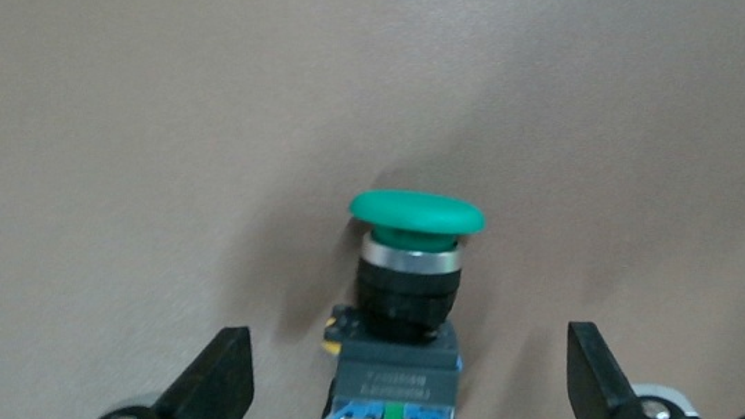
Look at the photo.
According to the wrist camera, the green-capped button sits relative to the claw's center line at 0.042 metres up.
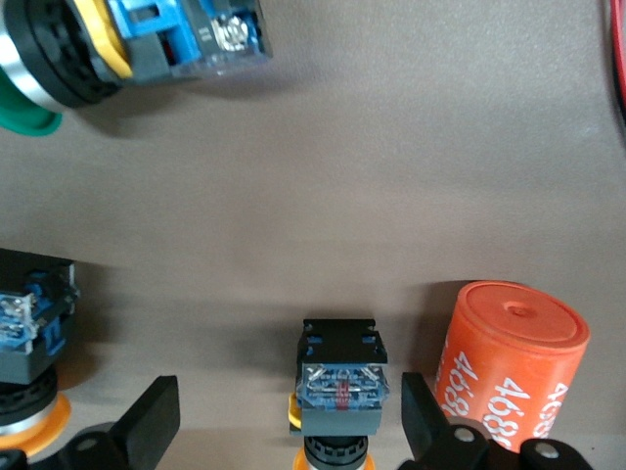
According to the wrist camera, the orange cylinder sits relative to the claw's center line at 0.030 metres up.
